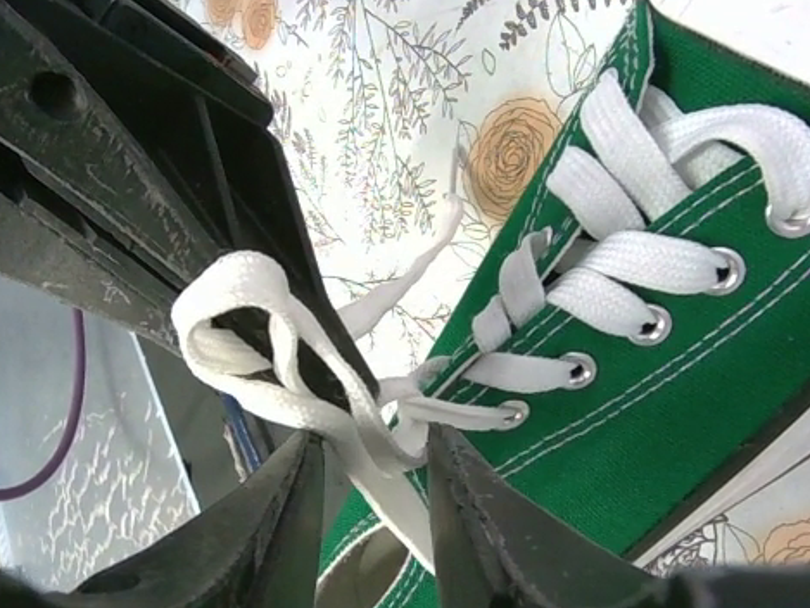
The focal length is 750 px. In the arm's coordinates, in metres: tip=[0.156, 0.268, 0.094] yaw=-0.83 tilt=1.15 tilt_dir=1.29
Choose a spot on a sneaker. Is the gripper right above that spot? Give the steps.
Sneaker: pixel (781, 211)
Where the gripper would land: (374, 436)
Offset right in the image ≈ 0.060 m
Offset up in the image ≈ 0.042 m
Image right, in the arm's axes = (cos(yaw), sin(yaw)) = (cos(-0.83), sin(-0.83)) = (0.675, -0.738)
Image up, in the arm's axes = (-sin(yaw), cos(yaw)) = (0.738, 0.675)
Move = offset right * image right + offset up * image up = 0.060 * (0.675, -0.738) + 0.042 * (0.738, 0.675) = (0.071, -0.016) m
Goal = tip + move = (0.156, 0.268) + (0.071, -0.016) = (0.227, 0.252) m
Distance to move = sqrt(0.071^2 + (-0.016)^2) = 0.073 m
Lined up (within 0.02 m)? 0.073 >= 0.02, so no
